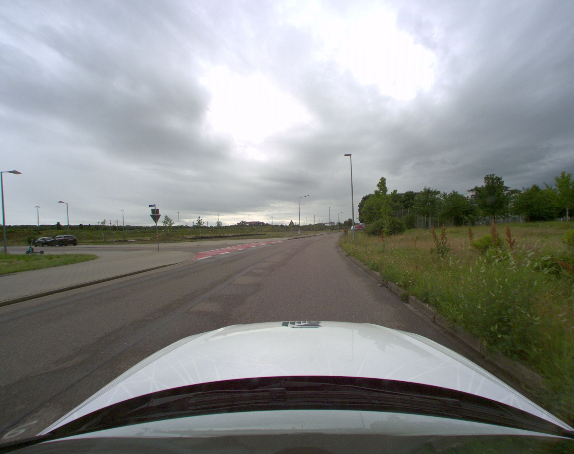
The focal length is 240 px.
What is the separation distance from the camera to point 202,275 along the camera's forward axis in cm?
796

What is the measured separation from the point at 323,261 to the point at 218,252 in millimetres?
8071

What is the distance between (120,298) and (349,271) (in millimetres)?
6237

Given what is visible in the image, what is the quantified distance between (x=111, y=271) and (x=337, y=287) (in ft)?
26.0

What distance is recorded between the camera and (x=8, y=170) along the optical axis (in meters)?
22.5

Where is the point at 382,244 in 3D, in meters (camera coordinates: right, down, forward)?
(4.44, 0.83, 10.90)

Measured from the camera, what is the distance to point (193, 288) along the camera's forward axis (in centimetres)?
606

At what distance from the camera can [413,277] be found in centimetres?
486

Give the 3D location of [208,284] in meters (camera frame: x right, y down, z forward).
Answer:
(-2.09, 1.53, 6.50)

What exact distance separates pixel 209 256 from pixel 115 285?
22.3ft

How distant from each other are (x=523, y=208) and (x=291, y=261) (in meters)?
69.7

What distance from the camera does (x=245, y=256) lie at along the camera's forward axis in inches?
518

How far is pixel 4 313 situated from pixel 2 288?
2.74 meters

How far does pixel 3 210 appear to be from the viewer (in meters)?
22.1

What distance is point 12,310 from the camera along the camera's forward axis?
484cm

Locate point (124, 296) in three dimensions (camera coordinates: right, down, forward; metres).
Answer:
(-3.66, 1.55, 5.60)

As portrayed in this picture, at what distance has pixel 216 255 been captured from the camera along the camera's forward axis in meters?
14.2

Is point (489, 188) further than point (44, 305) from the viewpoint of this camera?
Yes

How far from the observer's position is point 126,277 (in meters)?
7.81

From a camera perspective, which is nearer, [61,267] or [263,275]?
[263,275]

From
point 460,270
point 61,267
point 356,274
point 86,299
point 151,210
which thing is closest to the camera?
point 460,270

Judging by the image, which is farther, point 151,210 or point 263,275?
point 151,210

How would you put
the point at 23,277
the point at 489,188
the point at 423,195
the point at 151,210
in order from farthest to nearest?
the point at 489,188, the point at 423,195, the point at 151,210, the point at 23,277
